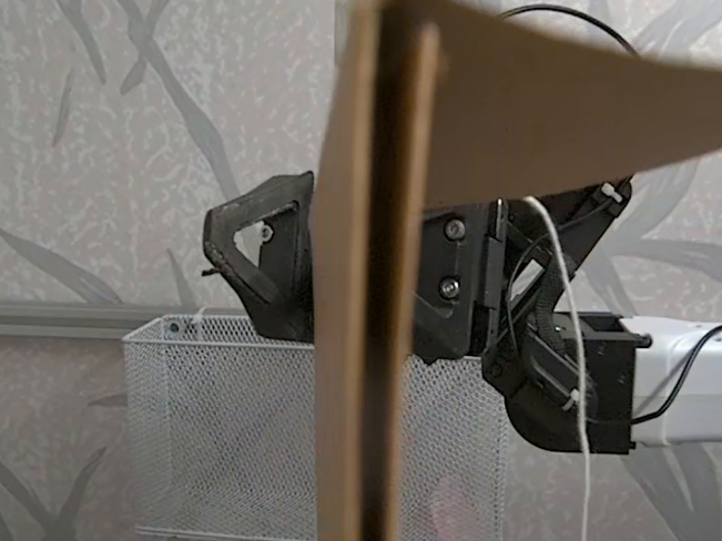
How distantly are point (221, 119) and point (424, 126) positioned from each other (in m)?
0.715

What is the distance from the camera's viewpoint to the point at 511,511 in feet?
2.460

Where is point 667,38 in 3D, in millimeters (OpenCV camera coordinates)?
(275, -193, 682)

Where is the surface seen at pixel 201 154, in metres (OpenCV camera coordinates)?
(-0.159, -0.106, 0.756)

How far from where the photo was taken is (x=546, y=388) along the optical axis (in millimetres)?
371

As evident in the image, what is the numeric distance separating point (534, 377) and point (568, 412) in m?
0.024

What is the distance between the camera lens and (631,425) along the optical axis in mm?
377

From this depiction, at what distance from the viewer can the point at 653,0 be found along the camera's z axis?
2.232 feet

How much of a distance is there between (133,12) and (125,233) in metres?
0.203

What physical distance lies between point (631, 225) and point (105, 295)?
21.08 inches

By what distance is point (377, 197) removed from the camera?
64 millimetres

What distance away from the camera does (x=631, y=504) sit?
28.97 inches

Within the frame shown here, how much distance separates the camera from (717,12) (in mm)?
674

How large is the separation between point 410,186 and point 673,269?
709 mm

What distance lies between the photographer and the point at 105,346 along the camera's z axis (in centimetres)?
79.6

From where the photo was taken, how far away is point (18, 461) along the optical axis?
0.830 meters

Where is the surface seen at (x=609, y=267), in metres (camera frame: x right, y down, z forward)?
(0.238, 0.000, 0.714)
